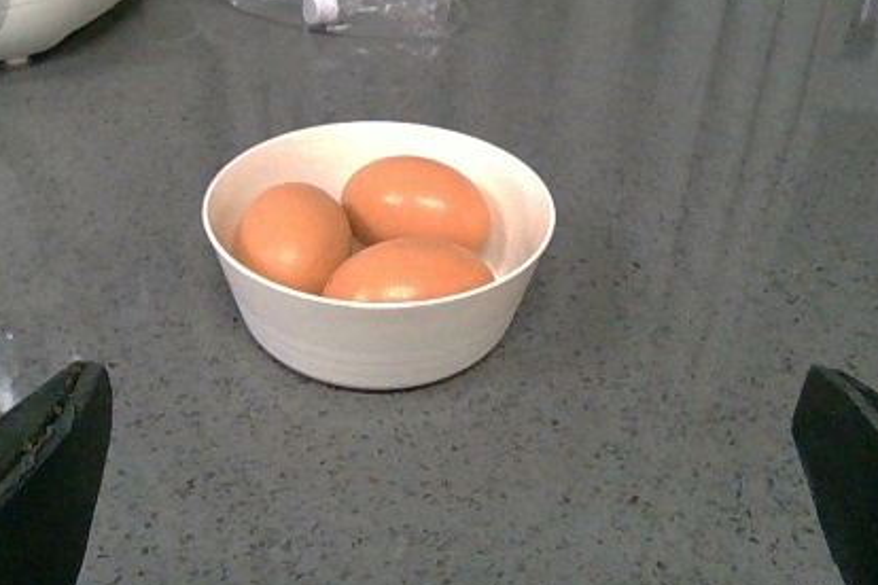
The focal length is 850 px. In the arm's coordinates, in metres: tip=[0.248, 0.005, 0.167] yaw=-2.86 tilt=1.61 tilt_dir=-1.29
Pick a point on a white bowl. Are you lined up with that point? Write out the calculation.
White bowl: at (382, 321)
Going straight down, the gripper lands: below the picture
Error right in the picture ≈ -0.007 m
Error up in the picture ≈ 0.119 m
Picture right, in the arm's axes = (cos(yaw), sin(yaw)) = (cos(-2.86), sin(-2.86)) = (-0.961, -0.278)
Picture up, in the arm's axes = (-sin(yaw), cos(yaw)) = (0.278, -0.961)
Move = error right × picture right + error up × picture up = -0.007 × (-0.961, -0.278) + 0.119 × (0.278, -0.961) = (0.040, -0.112) m
Goal = tip + move = (0.248, 0.005) + (0.040, -0.112) = (0.288, -0.107) m
Length of the move = √(0.040² + (-0.112)²) = 0.119 m
Lined up (within 0.02 m)? 0.119 ≥ 0.02, so no
